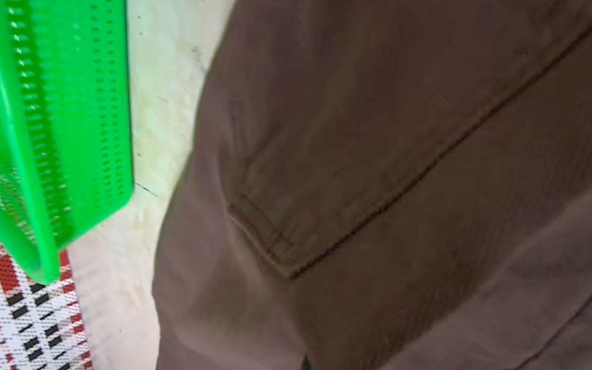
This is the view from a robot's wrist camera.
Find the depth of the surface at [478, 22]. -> 125 millimetres
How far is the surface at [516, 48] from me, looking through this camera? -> 120 millimetres
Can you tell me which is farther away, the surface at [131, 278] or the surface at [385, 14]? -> The surface at [131, 278]
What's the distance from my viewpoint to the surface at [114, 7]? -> 280 millimetres
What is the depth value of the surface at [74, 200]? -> 314 millimetres
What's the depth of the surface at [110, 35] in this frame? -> 286 millimetres
